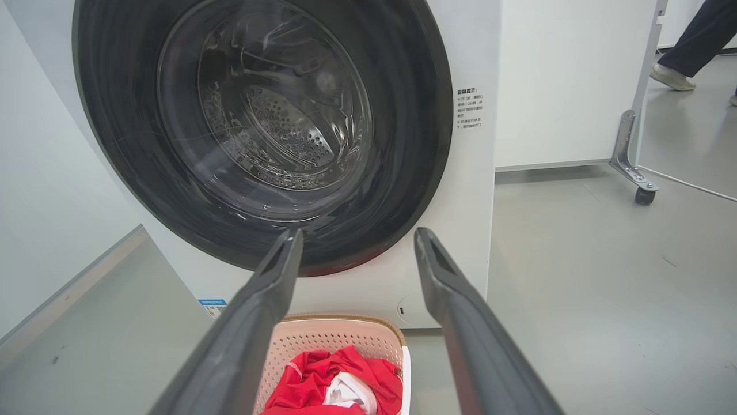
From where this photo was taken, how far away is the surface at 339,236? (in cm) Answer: Approx. 46.0 cm
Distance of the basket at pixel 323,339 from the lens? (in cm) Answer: Approx. 52.7 cm
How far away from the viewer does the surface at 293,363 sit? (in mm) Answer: Approx. 508 mm
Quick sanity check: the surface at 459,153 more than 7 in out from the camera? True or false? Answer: True
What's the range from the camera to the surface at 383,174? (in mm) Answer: Approx. 413 mm
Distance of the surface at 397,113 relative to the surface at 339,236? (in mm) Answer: Approx. 204 mm
